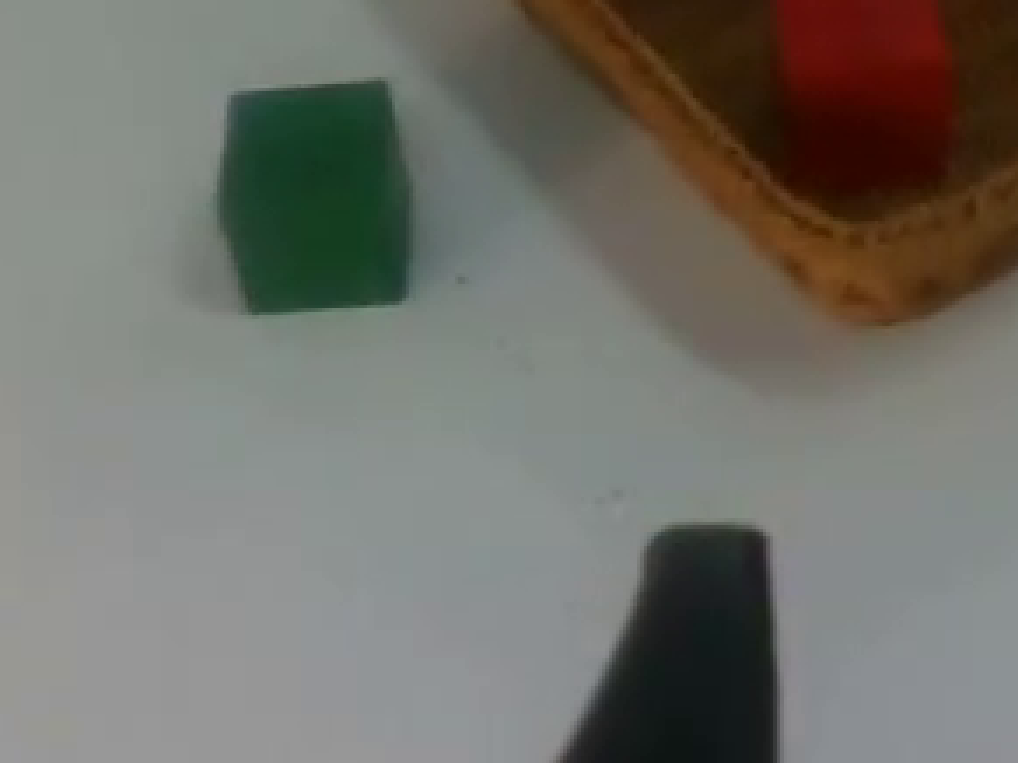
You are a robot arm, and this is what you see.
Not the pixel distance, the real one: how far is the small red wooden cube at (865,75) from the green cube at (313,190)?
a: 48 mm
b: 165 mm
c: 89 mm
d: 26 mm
b
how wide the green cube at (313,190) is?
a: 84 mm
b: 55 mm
b
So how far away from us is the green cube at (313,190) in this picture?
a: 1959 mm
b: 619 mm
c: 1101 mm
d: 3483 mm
b
